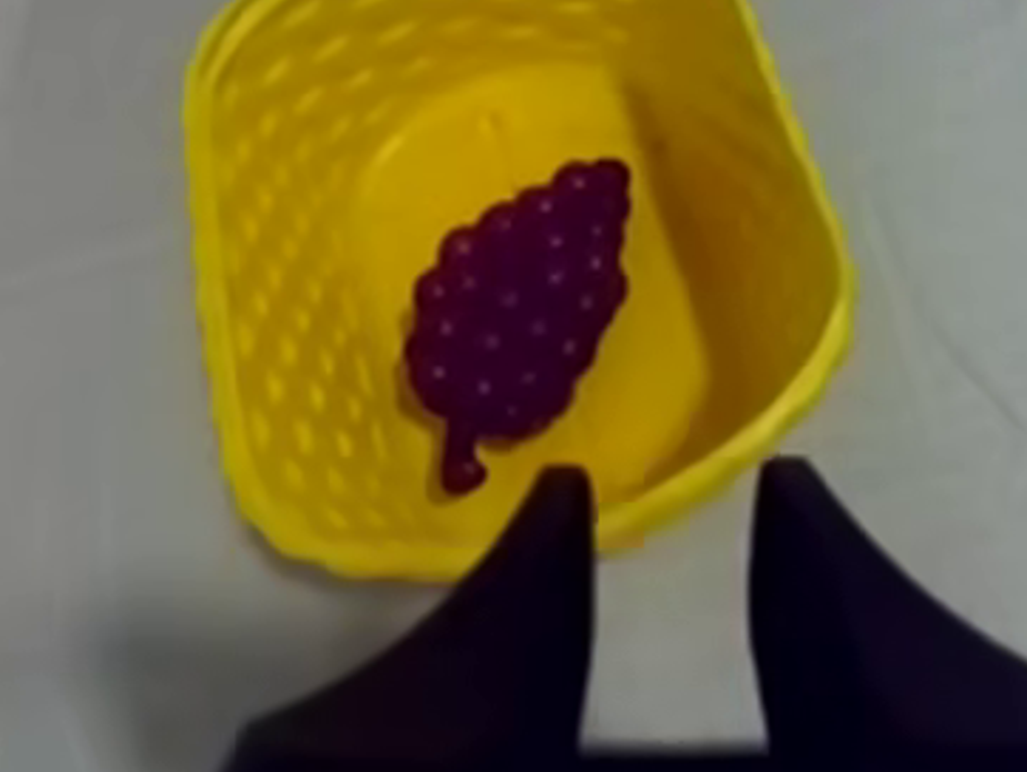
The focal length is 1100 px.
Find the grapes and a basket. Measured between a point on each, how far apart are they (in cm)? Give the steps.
Grapes: at (520, 299), depth: about 38.5 cm
Basket: at (273, 72), depth: about 39.7 cm
Difference across the image: about 13.0 cm
Depth difference = 39.7 - 38.5 = 1.2 cm
Distance = sqrt(difference across the image^2 + depth difference^2) = sqrt(13.0^2 + 1.2^2) = 13.1 cm
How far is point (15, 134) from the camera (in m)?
0.51
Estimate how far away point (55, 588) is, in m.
0.42
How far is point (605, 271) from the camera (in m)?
0.40
